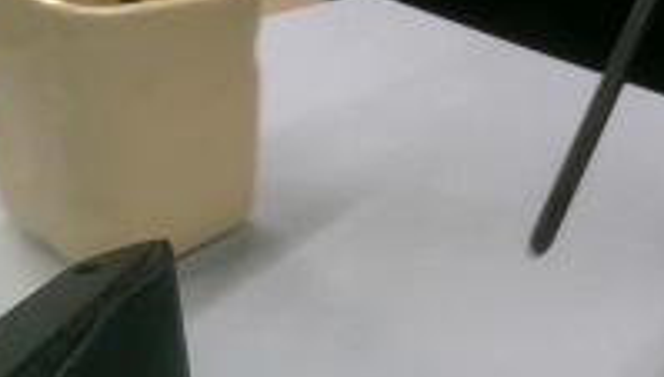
Find the distance between the cup seen at x=111, y=101 and the spot at pixel x=225, y=115. 49 mm
What depth would a depth sensor at the camera report for the cup seen at x=111, y=101? 252 mm
the depth at the spot at pixel x=552, y=118? 477 mm
Estimate the distance from the camera to the spot at pixel x=225, y=151. 298 mm
does the spot at pixel x=88, y=285 sit further than 200 mm away from the lens
(Y/N) N
Measure how far the spot at pixel x=225, y=151 and the spot at pixel x=545, y=308 are from each other. 148 mm
What's the z-distance of the spot at pixel x=261, y=241 from the camera? 329 mm
So how far is the spot at pixel x=382, y=288 from the spot at pixel x=552, y=118? 233 mm
